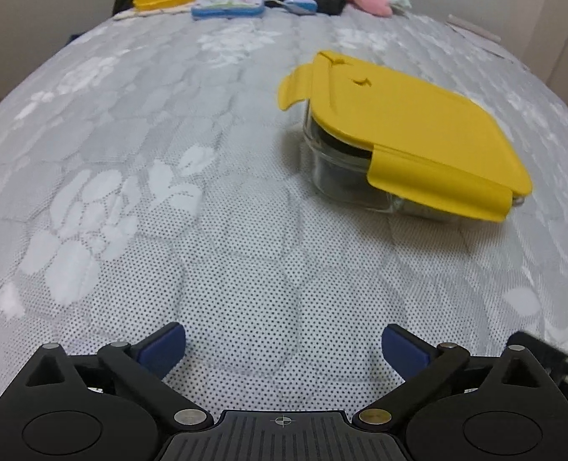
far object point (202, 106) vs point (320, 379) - Point (202, 106)
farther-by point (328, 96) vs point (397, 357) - 7.8 centimeters
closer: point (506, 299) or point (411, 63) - Point (506, 299)
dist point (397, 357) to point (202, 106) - 29.8 centimeters
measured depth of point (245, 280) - 19.5 centimeters
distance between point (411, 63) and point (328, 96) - 40.7 centimeters
